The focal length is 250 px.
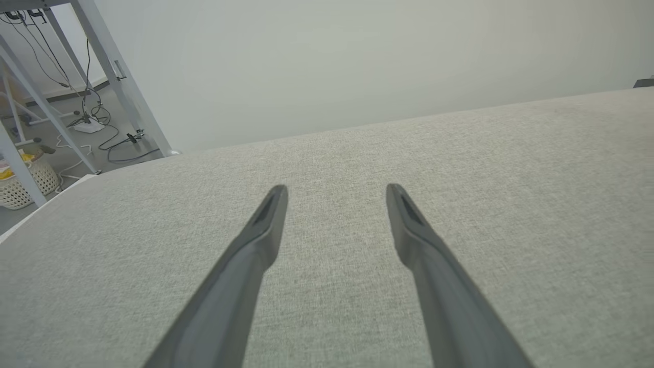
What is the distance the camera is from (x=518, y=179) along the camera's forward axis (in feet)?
0.681

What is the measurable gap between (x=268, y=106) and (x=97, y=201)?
13.96 inches

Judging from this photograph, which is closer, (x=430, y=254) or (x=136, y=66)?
(x=430, y=254)

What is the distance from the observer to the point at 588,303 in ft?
0.416

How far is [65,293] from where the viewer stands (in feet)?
0.569

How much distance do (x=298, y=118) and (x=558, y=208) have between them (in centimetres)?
47.9

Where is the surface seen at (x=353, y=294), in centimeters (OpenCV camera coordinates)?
(1.6, 7.1, 14.8)

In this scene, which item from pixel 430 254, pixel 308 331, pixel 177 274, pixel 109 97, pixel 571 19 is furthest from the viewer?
pixel 109 97

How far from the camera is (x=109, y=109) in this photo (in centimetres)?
177.9

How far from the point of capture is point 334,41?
0.472 metres

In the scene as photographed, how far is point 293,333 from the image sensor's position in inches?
5.32

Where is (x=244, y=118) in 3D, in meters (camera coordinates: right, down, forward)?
(-0.186, -0.129, 0.560)

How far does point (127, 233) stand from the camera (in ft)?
0.705

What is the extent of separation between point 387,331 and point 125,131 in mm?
1795

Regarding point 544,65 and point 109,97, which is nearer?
point 544,65

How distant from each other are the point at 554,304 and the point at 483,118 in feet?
0.833

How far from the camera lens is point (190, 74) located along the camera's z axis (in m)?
0.499
